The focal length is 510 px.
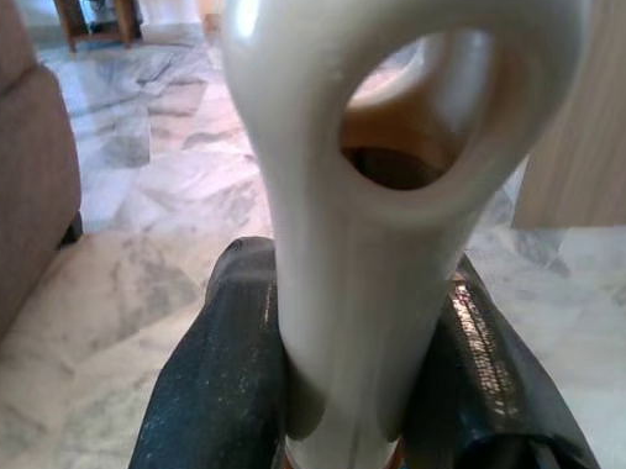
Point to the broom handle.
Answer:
[383, 217]

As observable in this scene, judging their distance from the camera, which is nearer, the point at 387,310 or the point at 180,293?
the point at 387,310

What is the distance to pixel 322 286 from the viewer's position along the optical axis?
5.6 cm

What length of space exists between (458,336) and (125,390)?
40.89 inches

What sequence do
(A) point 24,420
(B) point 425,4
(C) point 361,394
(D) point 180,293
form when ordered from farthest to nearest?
(D) point 180,293 > (A) point 24,420 > (C) point 361,394 > (B) point 425,4

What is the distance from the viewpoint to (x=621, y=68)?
102.0cm

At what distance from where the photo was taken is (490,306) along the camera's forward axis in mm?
77

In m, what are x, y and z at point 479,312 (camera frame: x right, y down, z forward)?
(0.024, 0.011, 0.072)

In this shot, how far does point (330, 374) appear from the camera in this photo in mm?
64

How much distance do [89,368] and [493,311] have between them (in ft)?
3.627

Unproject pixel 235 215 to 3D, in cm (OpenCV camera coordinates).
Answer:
(-21.9, -5.4, 141.2)

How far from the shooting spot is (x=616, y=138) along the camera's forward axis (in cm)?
112.7

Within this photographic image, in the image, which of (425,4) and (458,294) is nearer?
(425,4)

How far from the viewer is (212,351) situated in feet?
0.209

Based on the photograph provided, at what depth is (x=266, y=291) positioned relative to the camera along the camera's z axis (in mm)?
73

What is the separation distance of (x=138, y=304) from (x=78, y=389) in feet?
0.771

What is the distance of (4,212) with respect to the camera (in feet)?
3.140
